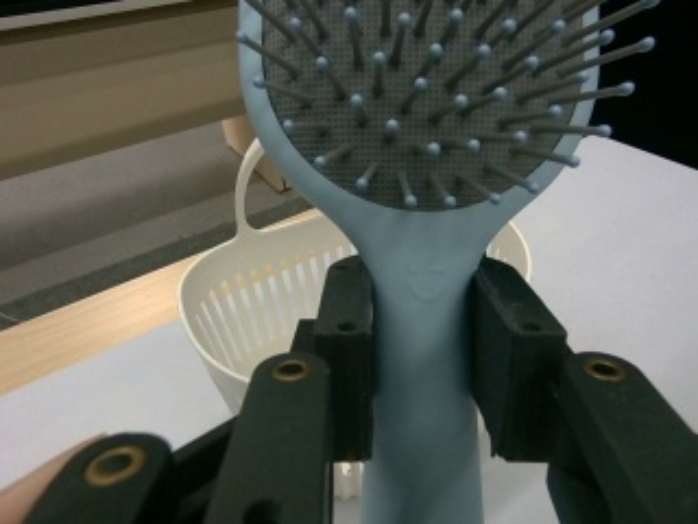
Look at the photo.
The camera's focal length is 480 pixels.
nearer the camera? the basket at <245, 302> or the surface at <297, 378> The surface at <297, 378>.
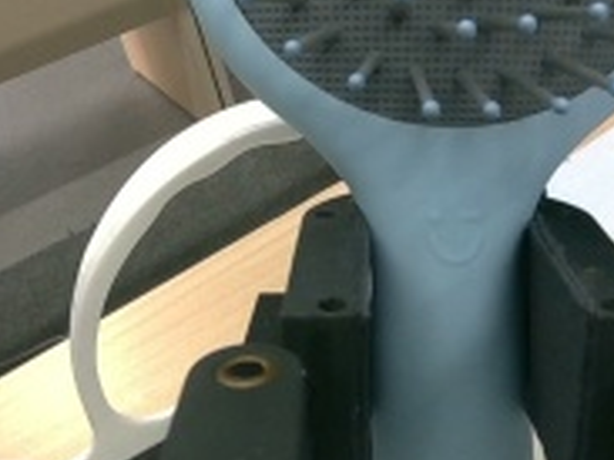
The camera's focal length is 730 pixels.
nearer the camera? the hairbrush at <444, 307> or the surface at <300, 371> The surface at <300, 371>.
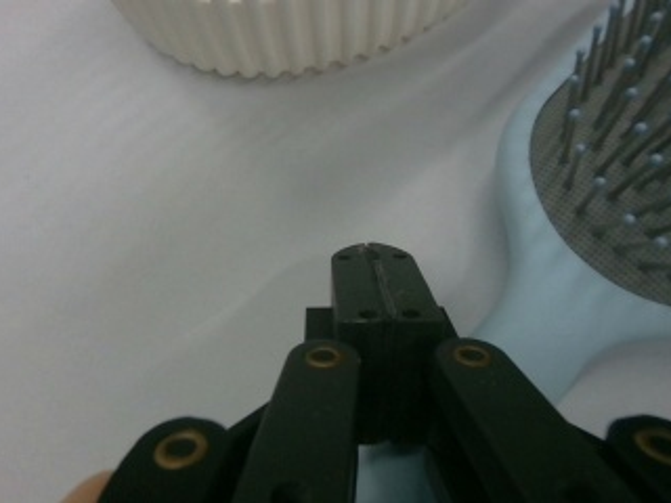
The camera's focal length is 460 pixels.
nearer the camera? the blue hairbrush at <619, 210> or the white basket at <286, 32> The blue hairbrush.
